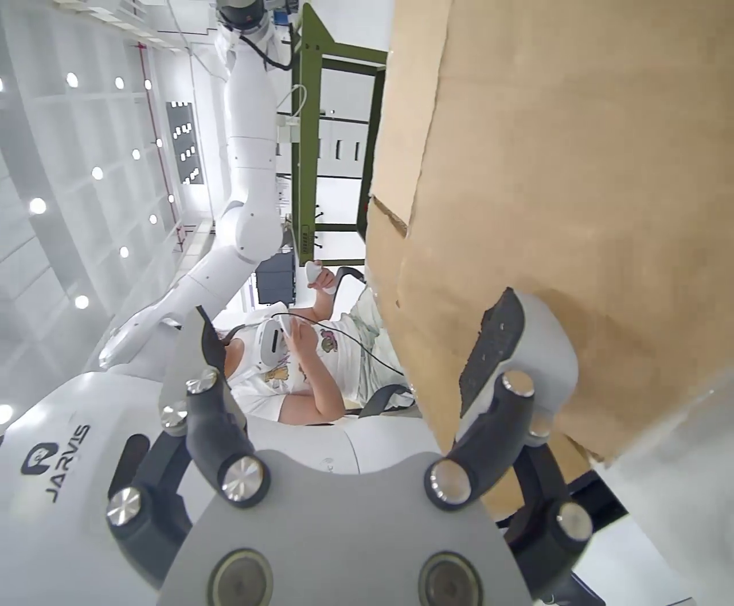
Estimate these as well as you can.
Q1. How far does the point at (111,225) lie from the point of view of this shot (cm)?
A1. 471.0 centimeters

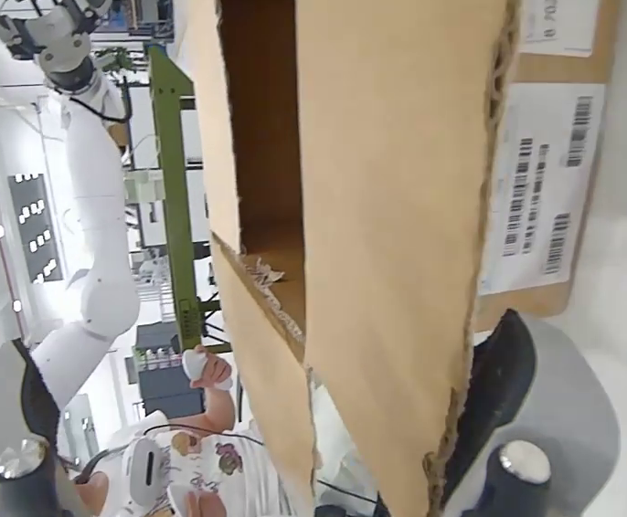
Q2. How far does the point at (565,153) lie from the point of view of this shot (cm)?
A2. 22.6 centimeters

